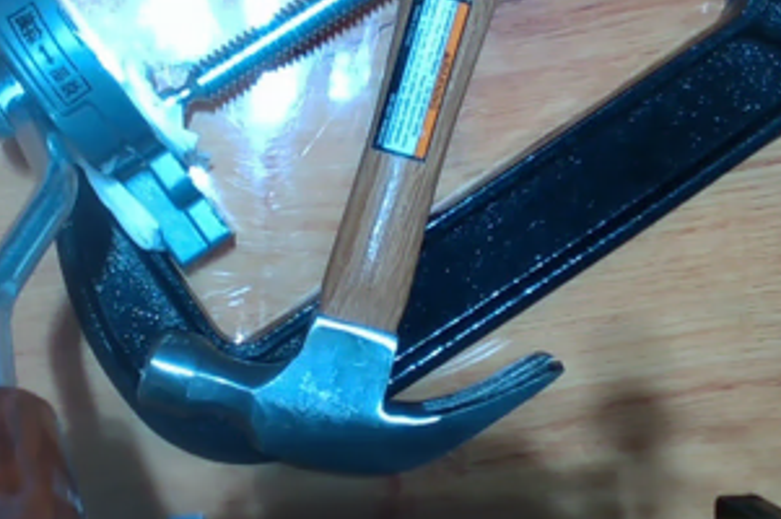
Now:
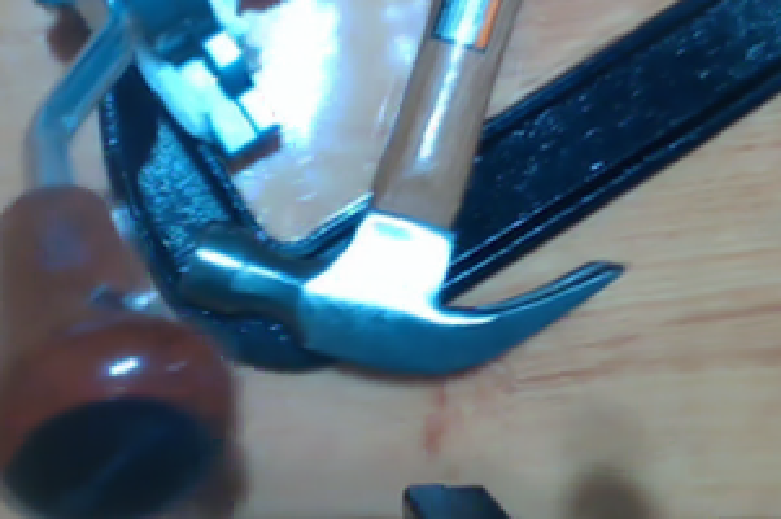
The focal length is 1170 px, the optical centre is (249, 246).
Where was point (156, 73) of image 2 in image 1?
[106, 190]
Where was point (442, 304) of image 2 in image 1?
[389, 403]
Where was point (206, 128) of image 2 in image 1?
[157, 241]
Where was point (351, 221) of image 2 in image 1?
[303, 321]
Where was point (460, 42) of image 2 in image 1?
[401, 153]
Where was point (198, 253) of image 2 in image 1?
[153, 362]
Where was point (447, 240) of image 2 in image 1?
[392, 342]
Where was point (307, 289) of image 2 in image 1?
[258, 395]
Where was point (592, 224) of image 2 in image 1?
[537, 311]
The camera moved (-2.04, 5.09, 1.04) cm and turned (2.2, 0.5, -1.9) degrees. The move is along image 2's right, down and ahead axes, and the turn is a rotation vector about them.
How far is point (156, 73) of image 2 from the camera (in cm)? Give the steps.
Same point in image 1: (106, 190)
Lens distortion: small
Without the rotation = (106, 190) rotated by (-2.2, -0.5, 1.9) degrees = (97, 230)
Parallax in y = 230 − 73 = 157 px
Pixels from centre = 230 − 246 = -16 px
Depth = (focal length × move down − pixels from centre × move ahead) / parallax = (1170 × 5.09 − (-16) × 1.04) / 157 = (5955.3 − (-16.64)) / 157 = 5971.94 / 157 = 38.0 cm
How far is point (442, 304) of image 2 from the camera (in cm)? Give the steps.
Same point in image 1: (389, 403)
Lens distortion: small
Without the rotation = (389, 403) rotated by (-2.2, -0.5, 1.9) degrees = (373, 453)
Parallax in y = 453 − 304 = 149 px
Pixels from centre = 453 − 246 = 207 px
Depth = (focal length × move down − pixels from centre × move ahead) / parallax = (1170 × 5.09 − 207 × 1.04) / 149 = (5955.3 − 215.28) / 149 = 5740.02 / 149 = 38.5 cm
